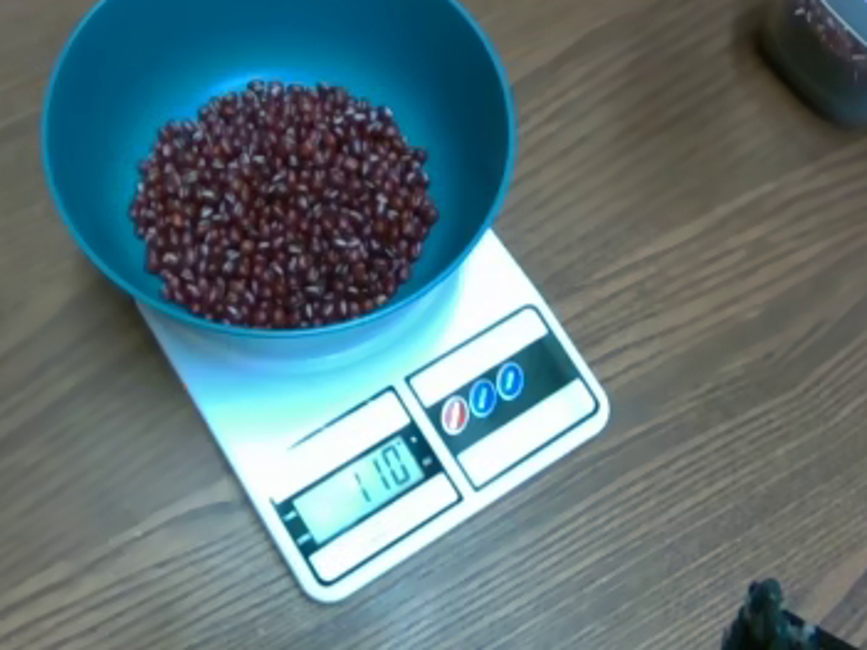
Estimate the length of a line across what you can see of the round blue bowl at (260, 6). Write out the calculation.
Physical size: about 16.7 cm
Opposite edges: (43, 134), (515, 134)
Apparent size = 515 - 43 = 472 px
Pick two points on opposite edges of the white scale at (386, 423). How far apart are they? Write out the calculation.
Physical size: about 15.2 cm
Opposite edges: (231, 462), (535, 287)
Apparent size = sqrt((535 - 231)^2 + (462 - 287)^2) = 351 px
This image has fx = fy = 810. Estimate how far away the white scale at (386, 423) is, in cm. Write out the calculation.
Distance = focal length * physical size / apparent size = 810 * 15.2 / 351 = 35.1 cm
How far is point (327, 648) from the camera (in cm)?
32.3
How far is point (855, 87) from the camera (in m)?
0.384
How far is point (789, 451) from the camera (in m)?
0.359
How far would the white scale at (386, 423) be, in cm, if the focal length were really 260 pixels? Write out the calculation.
Distance = focal length * physical size / apparent size = 260 * 15.2 / 351 = 11.3 cm
